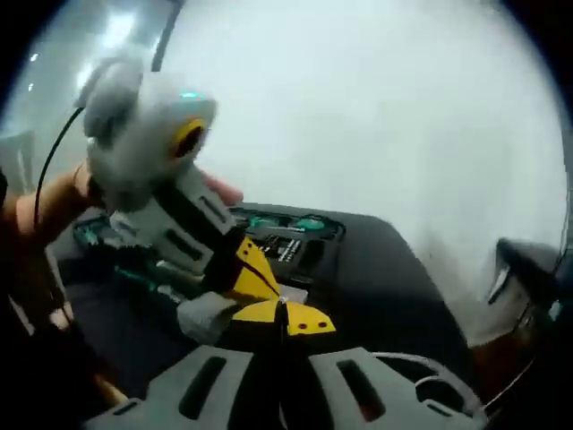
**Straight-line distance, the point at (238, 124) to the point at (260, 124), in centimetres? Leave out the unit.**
9.9

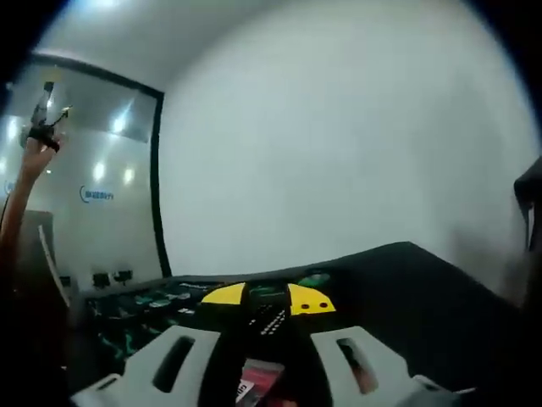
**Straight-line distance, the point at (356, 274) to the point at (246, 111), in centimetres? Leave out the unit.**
79.7

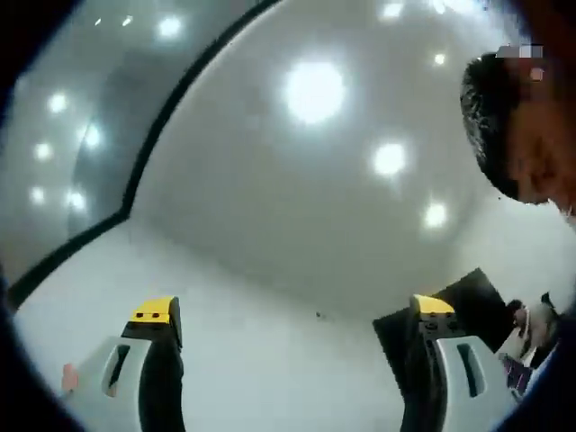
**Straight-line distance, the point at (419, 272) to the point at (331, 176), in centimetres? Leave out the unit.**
133.4

